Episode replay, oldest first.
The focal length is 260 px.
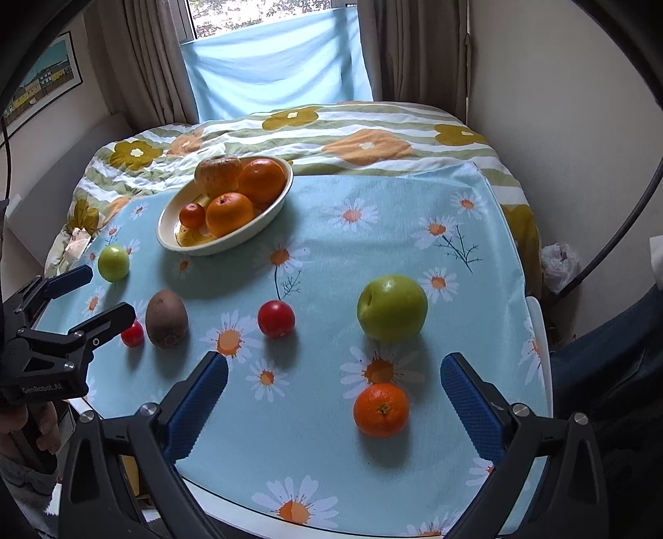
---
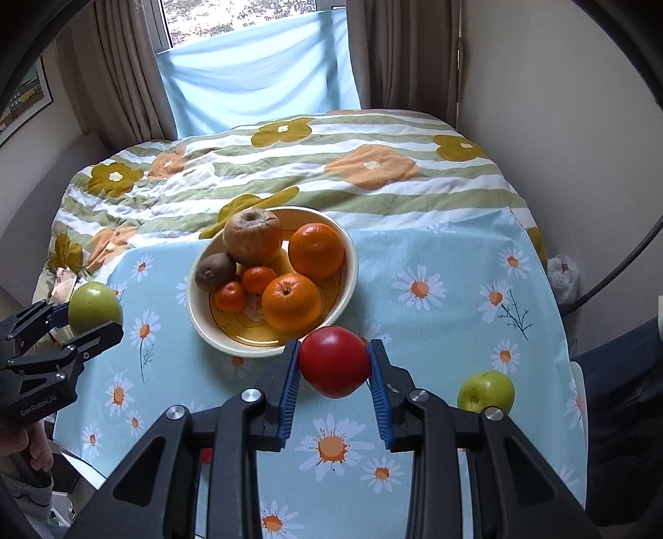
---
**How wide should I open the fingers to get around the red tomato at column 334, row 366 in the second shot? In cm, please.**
The red tomato at column 334, row 366 in the second shot: about 2.9 cm.

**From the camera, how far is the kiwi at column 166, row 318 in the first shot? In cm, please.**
Depth: 19.8 cm.

